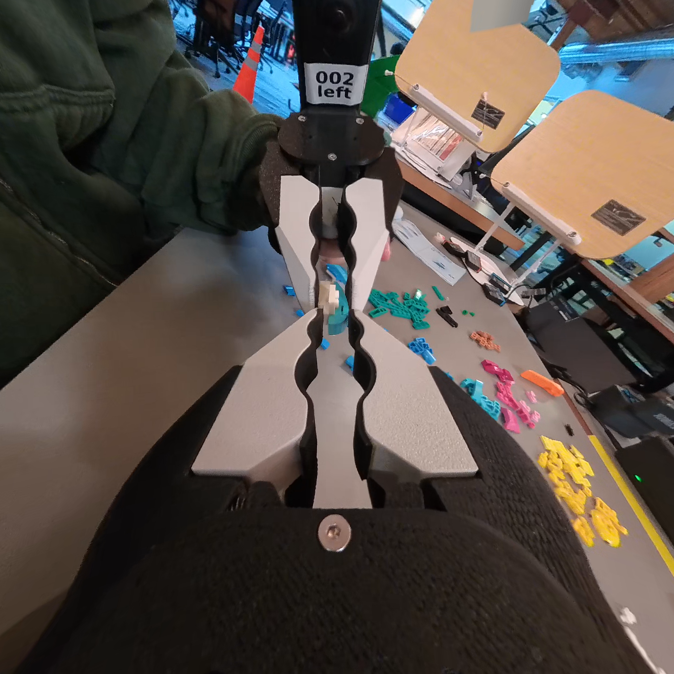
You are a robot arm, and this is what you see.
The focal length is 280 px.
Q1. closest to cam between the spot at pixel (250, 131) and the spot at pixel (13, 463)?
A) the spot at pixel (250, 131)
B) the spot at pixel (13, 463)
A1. B

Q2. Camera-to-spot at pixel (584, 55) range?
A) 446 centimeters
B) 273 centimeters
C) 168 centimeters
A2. A

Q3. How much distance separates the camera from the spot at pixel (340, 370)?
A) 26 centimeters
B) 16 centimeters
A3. A

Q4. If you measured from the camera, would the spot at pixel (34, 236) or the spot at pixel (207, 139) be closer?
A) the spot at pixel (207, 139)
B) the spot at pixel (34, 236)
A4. B

